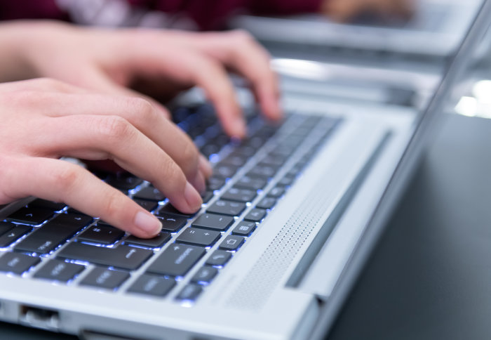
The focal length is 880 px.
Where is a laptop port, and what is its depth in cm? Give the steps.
Location: (39, 317)
Edge pixels: (20, 312), (58, 322)
Apparent span = √((58 - 20)² + (322 - 312)²) = 39 px
True span ≈ 1.3 cm
Depth = focal length · true span / apparent span = 880 · 1.3 / 39 = 29.3 cm
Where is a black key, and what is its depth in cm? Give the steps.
Location: (106, 255)
Edge pixels: (59, 251), (148, 258)
Apparent span = √((148 - 59)² + (258 - 251)²) = 89 px
True span ≈ 3.3 cm
Depth = focal length · true span / apparent span = 880 · 3.3 / 89 = 32.6 cm
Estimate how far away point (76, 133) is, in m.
0.355
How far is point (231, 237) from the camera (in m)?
0.350
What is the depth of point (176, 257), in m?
0.329
